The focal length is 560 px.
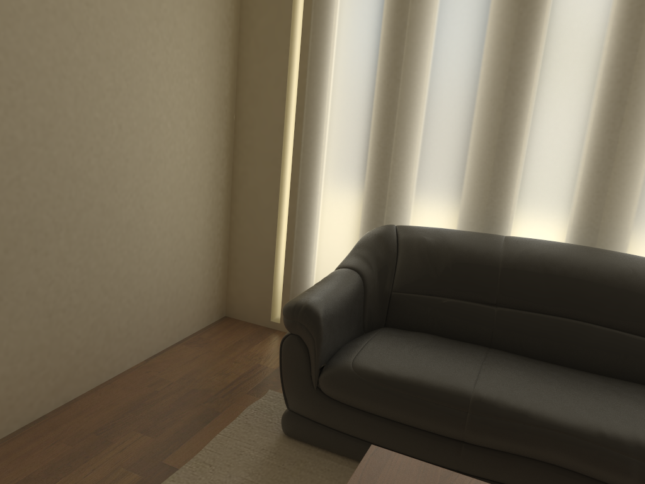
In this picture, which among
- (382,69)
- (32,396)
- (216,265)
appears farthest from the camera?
(216,265)

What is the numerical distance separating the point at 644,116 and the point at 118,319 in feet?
8.93

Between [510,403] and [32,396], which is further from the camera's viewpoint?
[32,396]

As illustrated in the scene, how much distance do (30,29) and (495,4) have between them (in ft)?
6.86

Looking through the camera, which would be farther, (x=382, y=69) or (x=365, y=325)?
(x=382, y=69)

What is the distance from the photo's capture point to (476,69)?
2842 mm

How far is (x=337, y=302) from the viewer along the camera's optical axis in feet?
8.18

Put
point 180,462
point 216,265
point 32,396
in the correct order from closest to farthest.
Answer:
point 180,462
point 32,396
point 216,265

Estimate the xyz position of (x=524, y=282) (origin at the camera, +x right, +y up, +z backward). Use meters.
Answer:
(0.92, -0.18, -2.54)

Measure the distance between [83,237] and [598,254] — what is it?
2.34 m

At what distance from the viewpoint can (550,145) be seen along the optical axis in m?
2.77

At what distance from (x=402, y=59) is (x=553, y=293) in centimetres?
143

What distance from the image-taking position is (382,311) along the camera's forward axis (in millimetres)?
2822

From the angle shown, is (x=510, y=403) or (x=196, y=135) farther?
(x=196, y=135)

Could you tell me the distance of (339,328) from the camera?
2.48 m

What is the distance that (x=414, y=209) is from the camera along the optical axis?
3.11 m

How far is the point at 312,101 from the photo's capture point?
3237 mm

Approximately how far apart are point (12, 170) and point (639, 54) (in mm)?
2731

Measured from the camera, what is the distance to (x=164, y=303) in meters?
3.17

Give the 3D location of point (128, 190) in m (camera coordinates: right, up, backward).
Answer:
(-0.96, 0.26, -2.75)

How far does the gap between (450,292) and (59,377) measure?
1860 millimetres

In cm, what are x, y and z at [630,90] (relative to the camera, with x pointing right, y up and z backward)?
(143, 70, -259)

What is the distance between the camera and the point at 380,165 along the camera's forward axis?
124 inches
